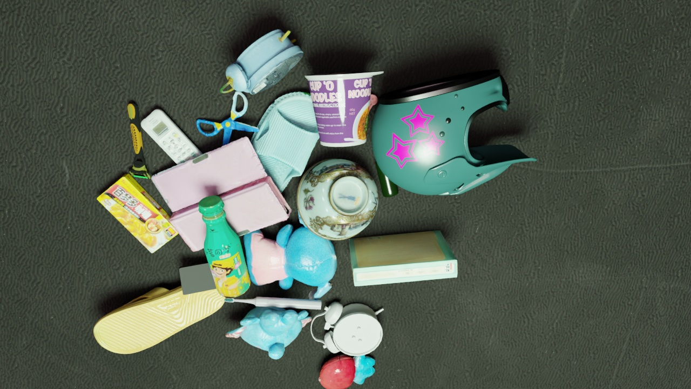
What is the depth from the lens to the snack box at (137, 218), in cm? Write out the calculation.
Edges: (112, 184), (167, 242)
Actual size across the view ≈ 15.9 cm
Size in the image = √((167 − 112)² + (242 − 184)²) = 80 px
Focal length ≈ 500 px
Depth = focal length × actual size ÷ size in the image = 500 × 15.9 ÷ 80 = 99.4 cm
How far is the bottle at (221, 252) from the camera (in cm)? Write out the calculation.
Edges: (208, 196), (236, 296)
Actual size across the view ≈ 19.7 cm
Size in the image = √((236 − 208)² + (296 − 196)²) = 104 px
Depth = focal length × actual size ÷ size in the image = 500 × 19.7 ÷ 104 = 94.7 cm
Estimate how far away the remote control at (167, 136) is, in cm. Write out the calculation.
Edges: (148, 114), (190, 159)
Actual size across the view ≈ 11.5 cm
Size in the image = √((190 − 148)² + (159 − 114)²) = 62 px
Depth = focal length × actual size ÷ size in the image = 500 × 11.5 ÷ 62 = 92.7 cm
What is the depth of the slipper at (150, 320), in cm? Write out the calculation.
Edges: (103, 347), (215, 289)
Actual size across the view ≈ 26.3 cm
Size in the image = √((215 − 103)² + (347 − 289)²) = 126 px
Depth = focal length × actual size ÷ size in the image = 500 × 26.3 ÷ 126 = 104.4 cm
